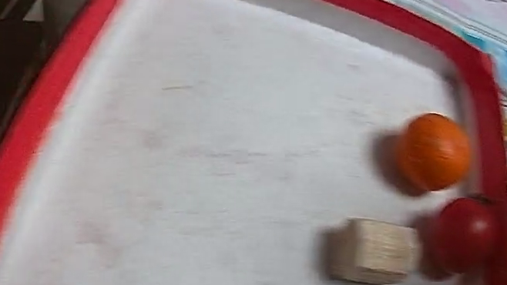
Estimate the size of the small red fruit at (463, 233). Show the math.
Real span: about 3.2 cm
Edges: (463, 197), (463, 272)
Span in pixels = 272 - 197 = 75 px
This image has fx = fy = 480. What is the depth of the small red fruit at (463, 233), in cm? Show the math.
Distance = focal length * real span / span in pixels = 480 * 3.2 / 75 = 20.5 cm
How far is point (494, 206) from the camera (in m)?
0.210
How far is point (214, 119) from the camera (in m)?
0.206
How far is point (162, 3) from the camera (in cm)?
22.9
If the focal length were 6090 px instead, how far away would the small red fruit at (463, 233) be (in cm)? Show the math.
Distance = focal length * real span / span in pixels = 6090 * 3.2 / 75 = 259.8 cm
